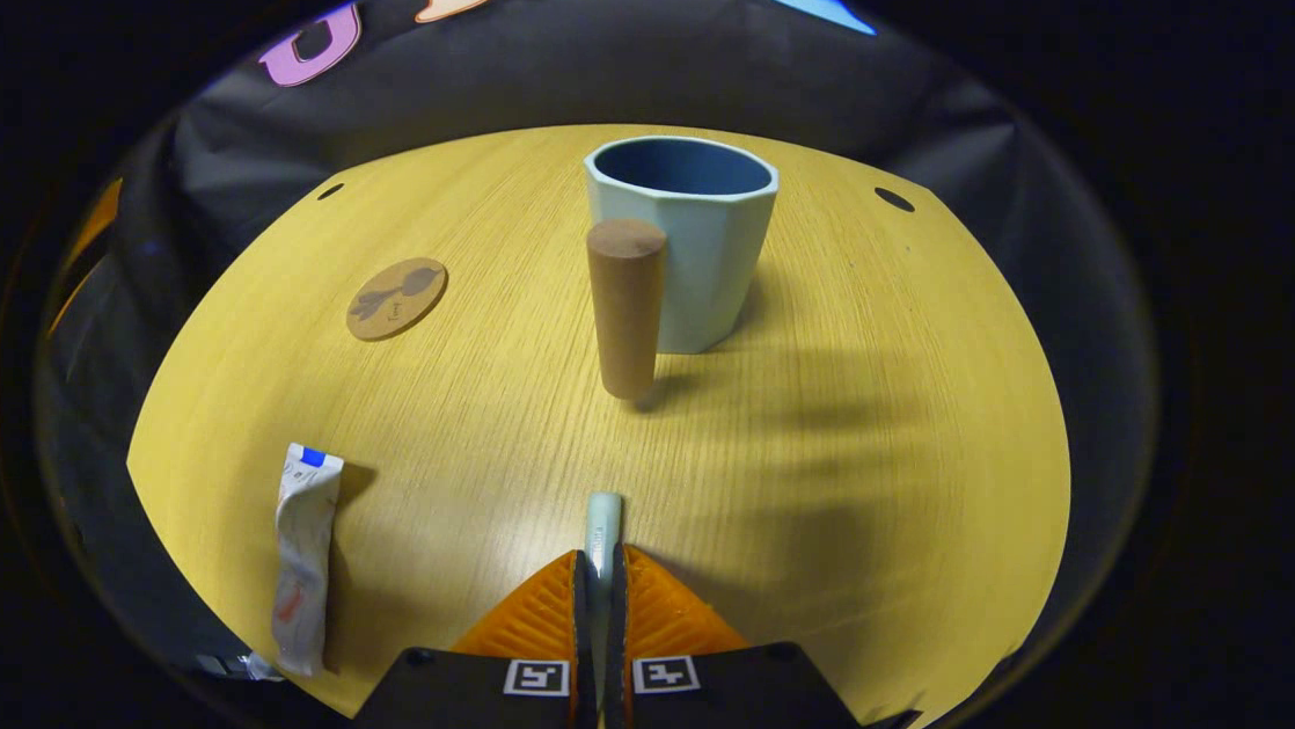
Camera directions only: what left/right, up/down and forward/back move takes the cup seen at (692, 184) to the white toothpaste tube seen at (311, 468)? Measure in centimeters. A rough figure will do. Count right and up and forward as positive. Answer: (-21, -17, +0)
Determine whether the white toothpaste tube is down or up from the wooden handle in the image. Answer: down
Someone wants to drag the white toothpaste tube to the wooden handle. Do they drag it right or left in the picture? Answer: right
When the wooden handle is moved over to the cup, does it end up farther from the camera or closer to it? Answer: farther
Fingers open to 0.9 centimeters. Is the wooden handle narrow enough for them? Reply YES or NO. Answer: NO.
